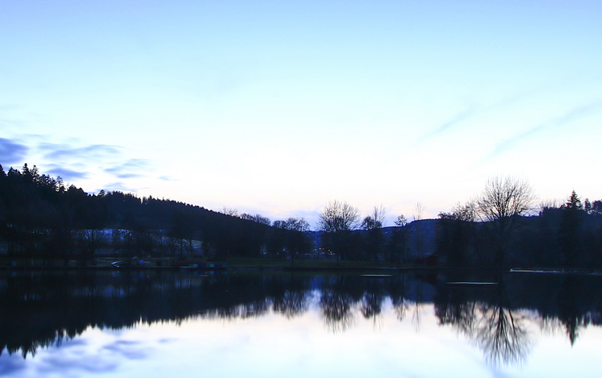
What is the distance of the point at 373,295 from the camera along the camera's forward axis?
154 ft

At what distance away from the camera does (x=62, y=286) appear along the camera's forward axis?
47.9 metres

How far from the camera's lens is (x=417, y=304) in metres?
39.0

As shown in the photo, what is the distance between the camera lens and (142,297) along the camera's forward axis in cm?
4042

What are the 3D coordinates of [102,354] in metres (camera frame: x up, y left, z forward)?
(-4.01, 4.86, 18.74)

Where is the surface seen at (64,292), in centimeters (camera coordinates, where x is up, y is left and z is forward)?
(-572, 1319, 4208)

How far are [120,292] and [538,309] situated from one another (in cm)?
2205

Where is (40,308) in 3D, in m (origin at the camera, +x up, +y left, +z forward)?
(-4.80, 10.50, 30.47)

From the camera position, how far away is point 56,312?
29.1 m

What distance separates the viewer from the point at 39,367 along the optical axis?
16.3m

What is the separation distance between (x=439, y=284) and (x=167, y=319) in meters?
38.1

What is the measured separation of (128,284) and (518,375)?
41.1 m

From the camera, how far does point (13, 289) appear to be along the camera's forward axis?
42169 millimetres

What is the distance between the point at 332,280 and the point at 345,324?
43.4m

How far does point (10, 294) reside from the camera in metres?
37.9

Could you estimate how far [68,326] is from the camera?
24296 mm

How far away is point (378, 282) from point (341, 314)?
3407cm
